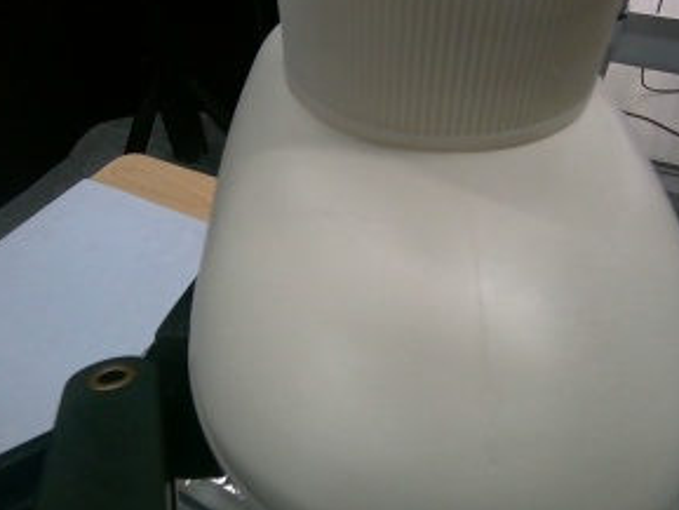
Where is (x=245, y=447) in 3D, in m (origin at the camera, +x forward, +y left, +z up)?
(0.063, 0.012, -0.024)

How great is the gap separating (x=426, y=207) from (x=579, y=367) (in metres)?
0.03

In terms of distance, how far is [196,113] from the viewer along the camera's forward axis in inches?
60.20

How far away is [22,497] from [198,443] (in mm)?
26

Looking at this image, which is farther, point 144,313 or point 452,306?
point 144,313

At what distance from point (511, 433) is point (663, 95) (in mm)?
2095

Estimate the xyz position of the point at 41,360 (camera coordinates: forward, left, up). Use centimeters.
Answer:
(37.3, 21.4, -7.6)

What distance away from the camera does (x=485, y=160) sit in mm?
68

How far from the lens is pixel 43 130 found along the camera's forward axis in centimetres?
134.3

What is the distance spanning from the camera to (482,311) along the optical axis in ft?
0.20

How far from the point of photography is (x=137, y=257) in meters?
0.44

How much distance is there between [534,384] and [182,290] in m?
0.39

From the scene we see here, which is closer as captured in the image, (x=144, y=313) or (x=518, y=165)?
(x=518, y=165)

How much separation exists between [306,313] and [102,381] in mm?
38

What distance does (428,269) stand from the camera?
0.06 m

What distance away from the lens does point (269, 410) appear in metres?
0.06

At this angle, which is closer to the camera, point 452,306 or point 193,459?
point 452,306

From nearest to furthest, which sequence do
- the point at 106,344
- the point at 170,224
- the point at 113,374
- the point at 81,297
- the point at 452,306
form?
the point at 452,306
the point at 113,374
the point at 106,344
the point at 81,297
the point at 170,224

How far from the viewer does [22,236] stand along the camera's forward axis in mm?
465

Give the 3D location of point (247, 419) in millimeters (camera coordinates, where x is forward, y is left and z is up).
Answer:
(63, 11, -20)

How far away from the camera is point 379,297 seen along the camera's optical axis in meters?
0.06

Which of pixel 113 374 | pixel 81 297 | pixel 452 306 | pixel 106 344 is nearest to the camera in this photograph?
pixel 452 306
